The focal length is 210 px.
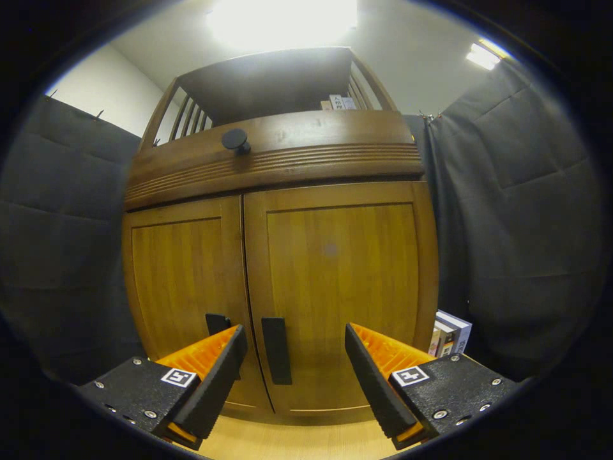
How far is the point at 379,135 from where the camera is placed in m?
0.284

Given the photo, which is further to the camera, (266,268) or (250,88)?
(250,88)

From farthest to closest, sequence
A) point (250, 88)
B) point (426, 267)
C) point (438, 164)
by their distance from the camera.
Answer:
point (438, 164) > point (250, 88) > point (426, 267)

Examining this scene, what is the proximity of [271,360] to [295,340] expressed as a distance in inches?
2.04

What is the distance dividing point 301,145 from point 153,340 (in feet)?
1.635

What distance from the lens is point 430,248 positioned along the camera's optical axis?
256mm

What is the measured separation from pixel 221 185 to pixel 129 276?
0.282 metres

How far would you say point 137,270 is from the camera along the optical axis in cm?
28.1

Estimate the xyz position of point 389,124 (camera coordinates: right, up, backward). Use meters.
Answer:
(0.144, 0.205, -0.287)

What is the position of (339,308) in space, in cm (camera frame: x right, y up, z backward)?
(4.7, -12.3, -26.2)

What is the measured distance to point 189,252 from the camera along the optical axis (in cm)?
28.0

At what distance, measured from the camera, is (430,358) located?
75 mm

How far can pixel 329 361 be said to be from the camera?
0.840ft

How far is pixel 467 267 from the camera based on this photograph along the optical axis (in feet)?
2.038

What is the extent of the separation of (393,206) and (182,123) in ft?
2.296

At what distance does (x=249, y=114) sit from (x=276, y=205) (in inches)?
27.84

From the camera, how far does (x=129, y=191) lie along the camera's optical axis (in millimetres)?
296

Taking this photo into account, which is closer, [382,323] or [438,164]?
[382,323]

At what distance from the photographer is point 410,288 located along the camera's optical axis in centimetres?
25.5

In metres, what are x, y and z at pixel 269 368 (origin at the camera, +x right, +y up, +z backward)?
(-0.056, -0.249, -0.251)

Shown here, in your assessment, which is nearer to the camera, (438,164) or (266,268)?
(266,268)

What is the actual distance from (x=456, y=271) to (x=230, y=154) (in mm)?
910

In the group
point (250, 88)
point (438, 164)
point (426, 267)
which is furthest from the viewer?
point (438, 164)
